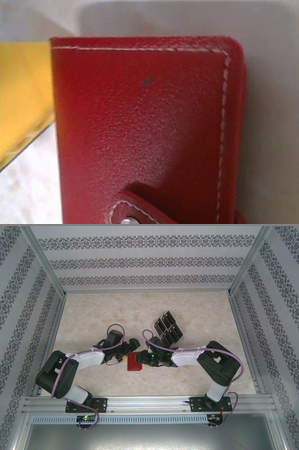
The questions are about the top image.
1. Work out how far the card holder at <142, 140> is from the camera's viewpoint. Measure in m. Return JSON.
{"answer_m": 0.094}
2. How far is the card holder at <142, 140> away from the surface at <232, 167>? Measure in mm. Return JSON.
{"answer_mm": 25}
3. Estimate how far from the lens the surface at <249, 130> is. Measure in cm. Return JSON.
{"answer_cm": 9.3}
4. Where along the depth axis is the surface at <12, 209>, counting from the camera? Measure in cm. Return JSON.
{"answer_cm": 21.3}
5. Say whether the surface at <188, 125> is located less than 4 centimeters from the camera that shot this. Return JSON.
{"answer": false}
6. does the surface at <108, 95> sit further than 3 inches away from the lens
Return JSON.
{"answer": true}
